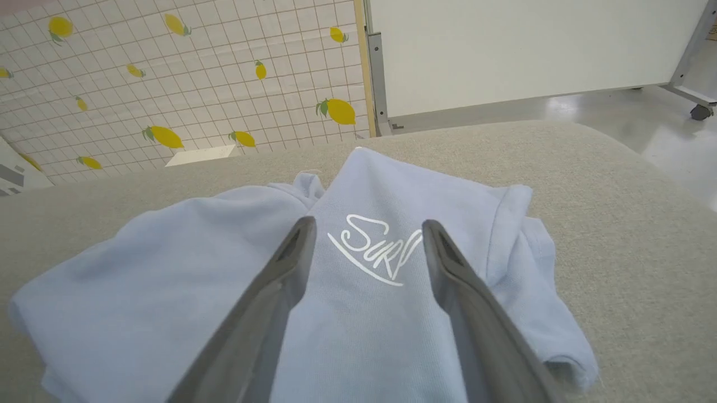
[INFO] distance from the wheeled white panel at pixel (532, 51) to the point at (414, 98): 424 mm.
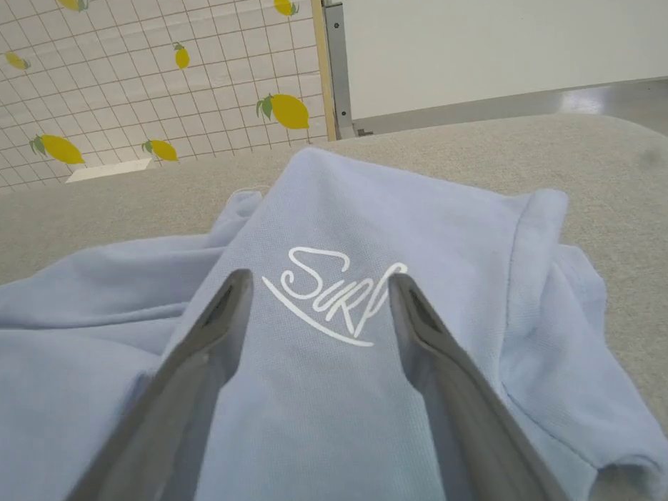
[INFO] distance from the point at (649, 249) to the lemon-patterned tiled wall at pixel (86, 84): 984 mm.
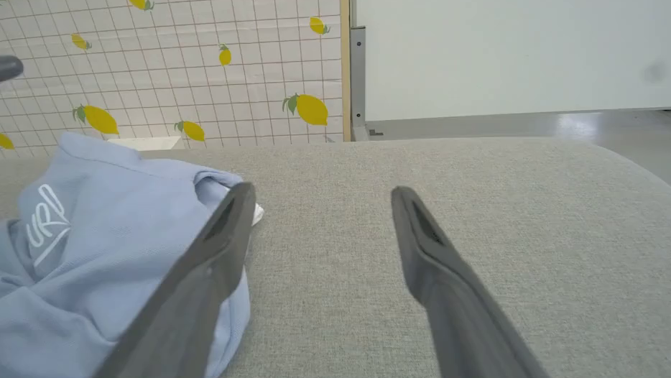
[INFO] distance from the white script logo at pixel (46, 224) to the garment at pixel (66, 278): 57 mm.
